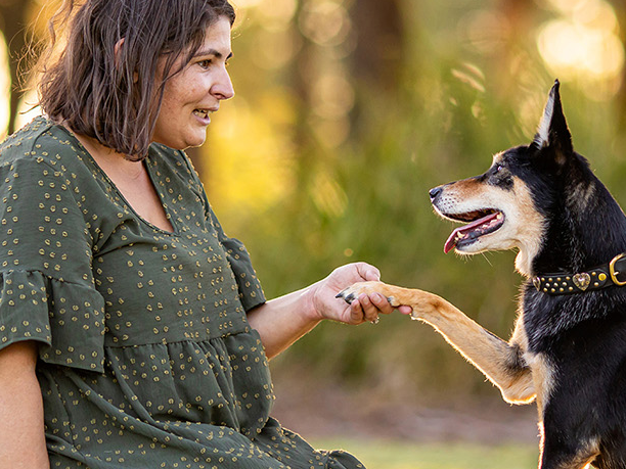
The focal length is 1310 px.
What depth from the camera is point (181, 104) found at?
3354 mm

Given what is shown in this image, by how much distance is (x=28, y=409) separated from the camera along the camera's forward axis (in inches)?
118

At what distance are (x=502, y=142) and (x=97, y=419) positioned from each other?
22.5ft

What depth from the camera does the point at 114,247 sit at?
3.22 metres

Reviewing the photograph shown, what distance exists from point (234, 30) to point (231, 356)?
4.03 ft

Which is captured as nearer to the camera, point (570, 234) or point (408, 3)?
point (570, 234)

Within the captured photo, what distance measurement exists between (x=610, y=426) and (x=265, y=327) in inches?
38.6

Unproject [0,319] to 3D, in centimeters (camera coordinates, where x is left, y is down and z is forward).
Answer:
(69, 19, 295)

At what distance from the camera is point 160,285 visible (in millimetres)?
3239

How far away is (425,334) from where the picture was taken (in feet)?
30.7

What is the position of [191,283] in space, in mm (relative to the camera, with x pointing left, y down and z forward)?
(305, 123, 3325)

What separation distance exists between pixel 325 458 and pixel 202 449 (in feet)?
1.46

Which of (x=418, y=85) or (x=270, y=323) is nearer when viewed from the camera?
(x=270, y=323)

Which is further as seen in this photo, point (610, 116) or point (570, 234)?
point (610, 116)

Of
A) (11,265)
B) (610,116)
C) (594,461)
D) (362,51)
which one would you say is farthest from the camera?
(362,51)

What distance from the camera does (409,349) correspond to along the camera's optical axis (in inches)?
369

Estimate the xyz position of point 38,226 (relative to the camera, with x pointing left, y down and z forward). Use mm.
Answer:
(635, -19, 3059)

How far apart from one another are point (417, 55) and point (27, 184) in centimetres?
838

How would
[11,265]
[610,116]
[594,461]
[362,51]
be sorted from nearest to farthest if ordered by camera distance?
[11,265], [594,461], [610,116], [362,51]

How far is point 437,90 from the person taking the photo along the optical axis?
33.5 feet

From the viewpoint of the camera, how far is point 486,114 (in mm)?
9806

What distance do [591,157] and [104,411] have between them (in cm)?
691

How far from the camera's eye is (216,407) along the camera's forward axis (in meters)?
3.32
